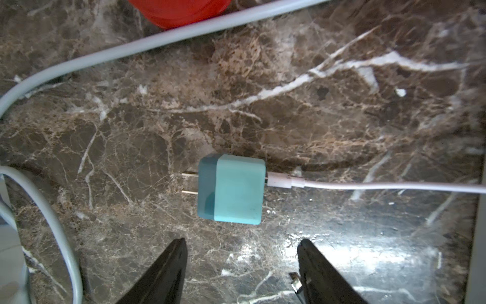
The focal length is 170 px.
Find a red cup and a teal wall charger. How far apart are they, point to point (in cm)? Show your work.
Red cup: at (169, 14), depth ~ 11.2 cm
Teal wall charger: at (231, 176), depth ~ 11.2 cm
Difference across the image ~ 10.8 cm
Depth difference = 11.2 - 11.2 = 0.0 cm
Total distance = sqrt(difference across the image**2 + depth difference**2) = sqrt(10.8**2 + 0.0**2) = 10.8 cm
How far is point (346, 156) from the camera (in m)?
0.124
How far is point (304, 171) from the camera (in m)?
0.130
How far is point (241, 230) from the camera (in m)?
0.145
